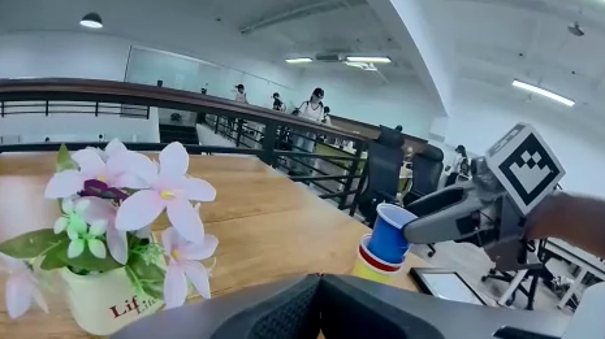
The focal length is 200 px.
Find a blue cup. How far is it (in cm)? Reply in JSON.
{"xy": [387, 244], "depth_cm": 24.3}
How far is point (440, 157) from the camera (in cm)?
219.9
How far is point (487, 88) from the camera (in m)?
3.718
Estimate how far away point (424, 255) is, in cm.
203.2
